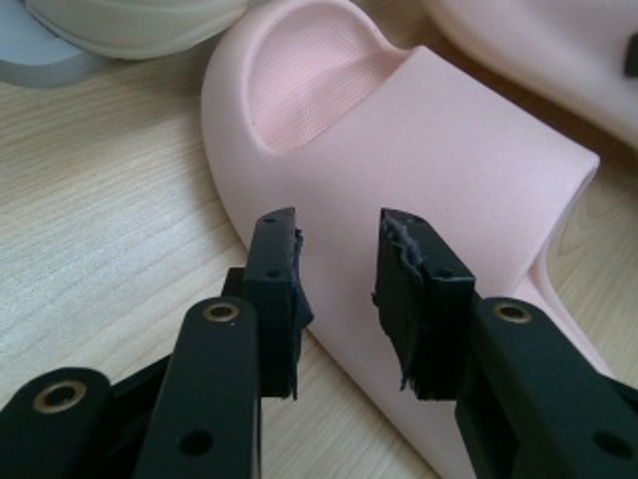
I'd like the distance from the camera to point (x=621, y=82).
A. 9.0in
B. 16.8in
A.
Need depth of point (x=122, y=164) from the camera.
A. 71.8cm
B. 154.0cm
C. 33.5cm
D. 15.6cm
D.
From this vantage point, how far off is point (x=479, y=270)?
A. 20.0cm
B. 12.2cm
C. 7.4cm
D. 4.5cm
B.
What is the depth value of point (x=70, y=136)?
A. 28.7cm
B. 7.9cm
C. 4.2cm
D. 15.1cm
D.
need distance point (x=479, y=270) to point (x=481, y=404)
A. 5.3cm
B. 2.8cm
A.
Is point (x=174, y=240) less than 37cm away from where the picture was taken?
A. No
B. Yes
B.
